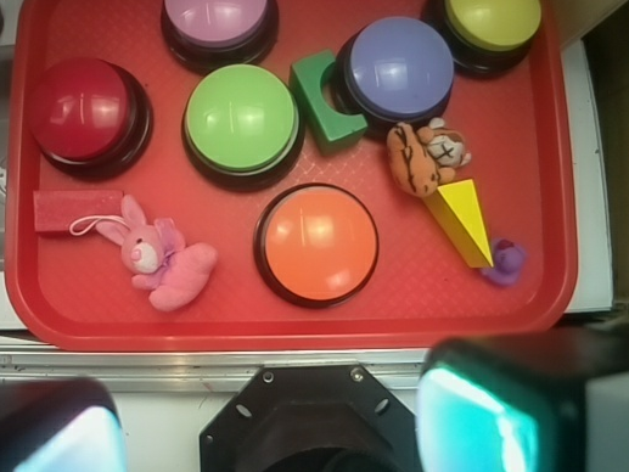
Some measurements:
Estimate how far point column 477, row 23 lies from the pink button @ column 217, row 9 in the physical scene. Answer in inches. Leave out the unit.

7.0

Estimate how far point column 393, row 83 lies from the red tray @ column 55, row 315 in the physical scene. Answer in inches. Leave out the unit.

11.0

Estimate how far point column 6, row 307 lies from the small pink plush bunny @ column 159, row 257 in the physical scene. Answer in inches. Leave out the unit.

5.2

